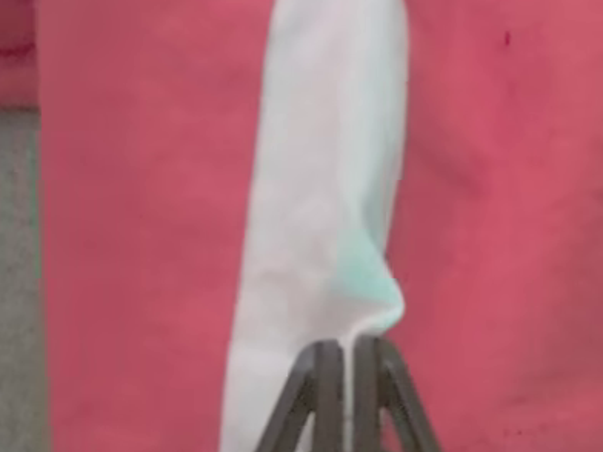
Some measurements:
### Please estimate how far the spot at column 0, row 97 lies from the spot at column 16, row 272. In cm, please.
4.4 centimetres.

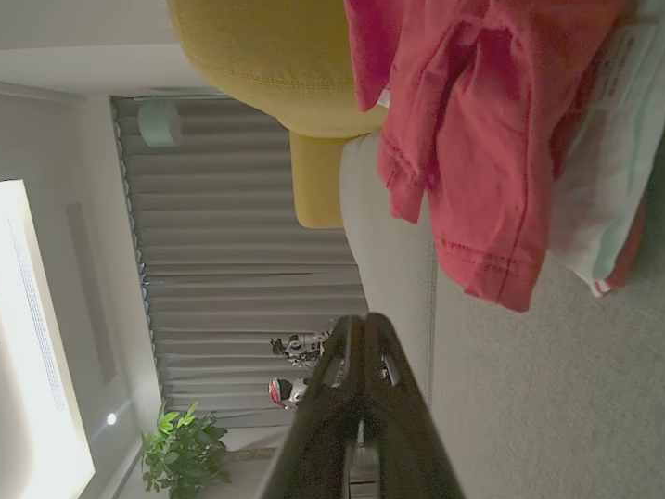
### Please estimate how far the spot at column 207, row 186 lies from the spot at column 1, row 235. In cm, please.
152.4 centimetres.

